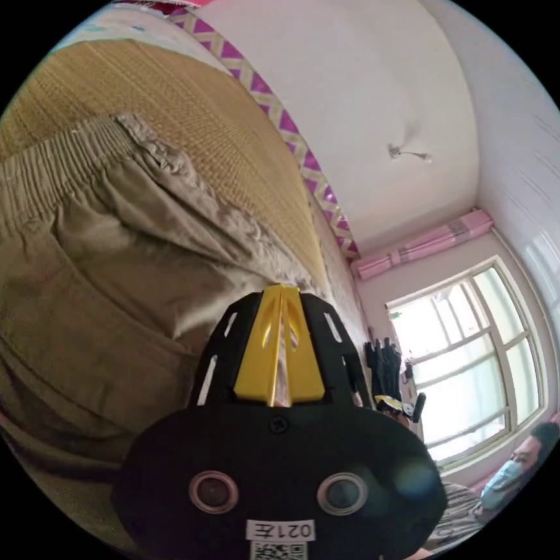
[request] Need depth of pixel (410, 374) from the camera. (Unit: meters)
[reply] 1.67 meters.
[request] Need depth of pixel (430, 377) from the camera. (Unit: meters)
[reply] 1.61 meters.
[request] Need depth of pixel (408, 294) from the camera. (Unit: meters)
[reply] 2.16 meters.
[request] Need depth of pixel (425, 365) from the camera. (Unit: meters)
[reply] 1.72 meters.
[request] Need depth of pixel (367, 269) from the camera. (Unit: meters)
[reply] 2.51 meters.
